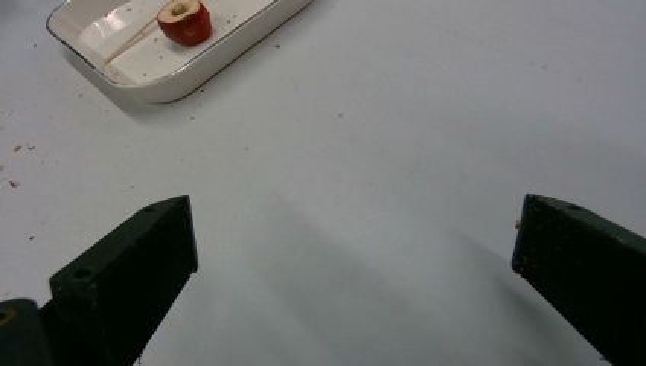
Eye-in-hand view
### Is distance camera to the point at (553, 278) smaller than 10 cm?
yes

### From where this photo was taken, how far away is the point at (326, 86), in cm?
roughly 16.8 cm

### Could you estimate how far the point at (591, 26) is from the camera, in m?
roughly 0.160 m

